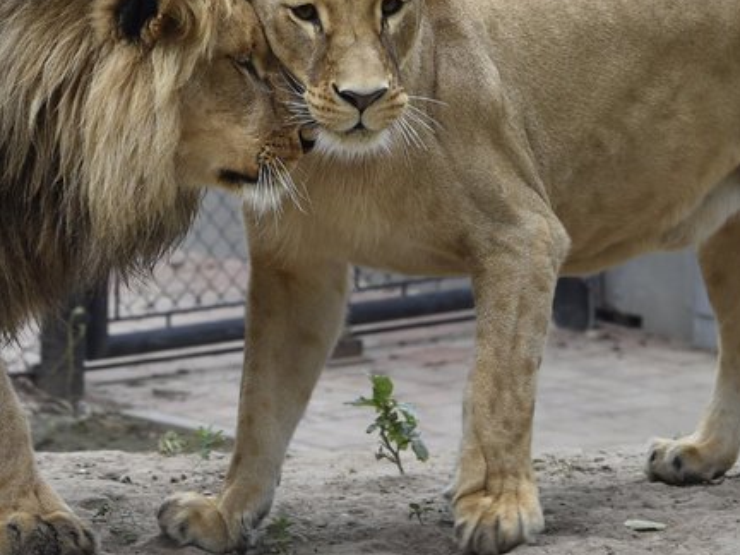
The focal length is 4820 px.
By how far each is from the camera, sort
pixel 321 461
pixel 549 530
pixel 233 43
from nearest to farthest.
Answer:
1. pixel 233 43
2. pixel 549 530
3. pixel 321 461

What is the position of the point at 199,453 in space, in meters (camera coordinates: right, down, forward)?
(-0.49, 0.50, 13.72)

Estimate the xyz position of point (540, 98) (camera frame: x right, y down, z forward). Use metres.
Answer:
(0.37, -0.39, 10.58)

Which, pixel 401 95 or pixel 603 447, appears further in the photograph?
pixel 603 447

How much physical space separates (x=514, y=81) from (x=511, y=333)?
33.3 inches

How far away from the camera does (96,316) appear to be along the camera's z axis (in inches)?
656

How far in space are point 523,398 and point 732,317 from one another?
1.98 m

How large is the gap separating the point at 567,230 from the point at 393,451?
5.59 feet

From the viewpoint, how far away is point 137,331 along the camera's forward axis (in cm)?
1723

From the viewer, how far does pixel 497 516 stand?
32.1 feet

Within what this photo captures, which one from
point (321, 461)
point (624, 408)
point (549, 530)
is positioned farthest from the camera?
point (624, 408)

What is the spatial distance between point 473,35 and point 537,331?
0.73 metres

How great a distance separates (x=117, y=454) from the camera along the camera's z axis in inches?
511

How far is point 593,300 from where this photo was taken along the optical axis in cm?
1925

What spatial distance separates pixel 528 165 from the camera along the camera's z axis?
1019cm

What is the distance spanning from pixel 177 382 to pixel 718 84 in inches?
247

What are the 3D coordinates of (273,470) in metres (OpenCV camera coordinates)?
(-0.21, 0.41, 10.35)

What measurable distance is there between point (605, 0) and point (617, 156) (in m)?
0.36

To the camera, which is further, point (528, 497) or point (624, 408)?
point (624, 408)

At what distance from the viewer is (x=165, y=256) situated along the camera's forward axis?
963cm

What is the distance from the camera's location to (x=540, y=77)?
10592 millimetres

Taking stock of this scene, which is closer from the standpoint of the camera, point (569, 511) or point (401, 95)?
point (401, 95)

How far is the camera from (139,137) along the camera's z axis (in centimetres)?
868
